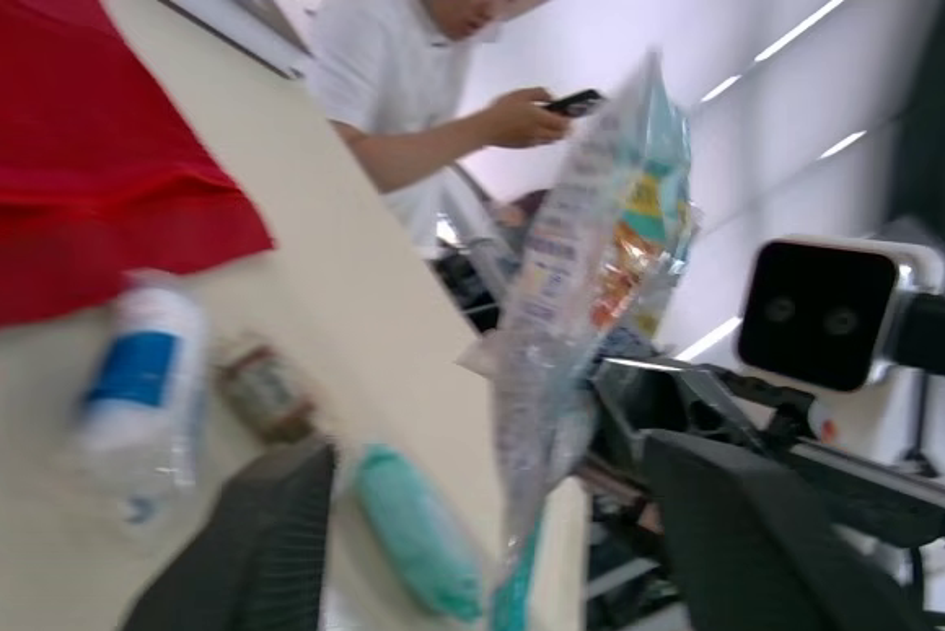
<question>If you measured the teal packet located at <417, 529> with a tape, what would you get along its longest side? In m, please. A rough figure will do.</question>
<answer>about 0.10 m</answer>
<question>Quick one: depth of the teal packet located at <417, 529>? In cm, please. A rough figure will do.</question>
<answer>about 31 cm</answer>
